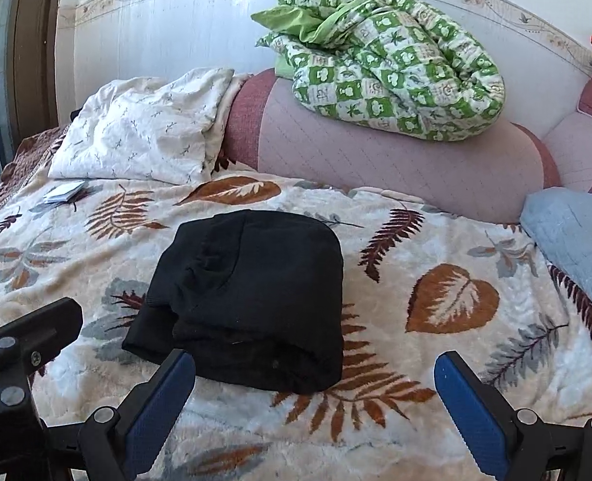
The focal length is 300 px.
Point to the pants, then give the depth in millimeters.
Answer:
(251, 296), 209 millimeters

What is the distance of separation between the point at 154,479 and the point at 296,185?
0.491 meters

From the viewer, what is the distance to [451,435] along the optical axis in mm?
175

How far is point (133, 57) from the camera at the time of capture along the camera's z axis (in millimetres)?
770

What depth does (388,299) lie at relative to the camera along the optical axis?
1.008ft

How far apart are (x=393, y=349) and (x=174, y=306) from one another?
193 mm

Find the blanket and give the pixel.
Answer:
(415, 417)

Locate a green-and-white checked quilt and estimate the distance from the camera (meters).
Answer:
(391,64), 0.420 meters

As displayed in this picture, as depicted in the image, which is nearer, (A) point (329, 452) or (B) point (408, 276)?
(A) point (329, 452)

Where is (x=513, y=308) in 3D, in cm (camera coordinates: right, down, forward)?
(28.2, 8.3, 30.3)

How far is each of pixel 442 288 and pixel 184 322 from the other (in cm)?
29.1

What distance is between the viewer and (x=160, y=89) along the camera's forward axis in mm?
605

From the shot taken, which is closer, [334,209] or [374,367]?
[374,367]

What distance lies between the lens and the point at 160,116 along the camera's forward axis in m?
0.487

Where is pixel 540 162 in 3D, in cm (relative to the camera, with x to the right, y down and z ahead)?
(55.1, -19.7, 49.1)

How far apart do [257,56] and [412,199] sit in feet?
1.953

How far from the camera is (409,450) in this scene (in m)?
0.152

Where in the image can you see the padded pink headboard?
(367, 161)

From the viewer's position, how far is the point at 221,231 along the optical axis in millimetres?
280

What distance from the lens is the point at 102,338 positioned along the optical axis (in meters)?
0.218
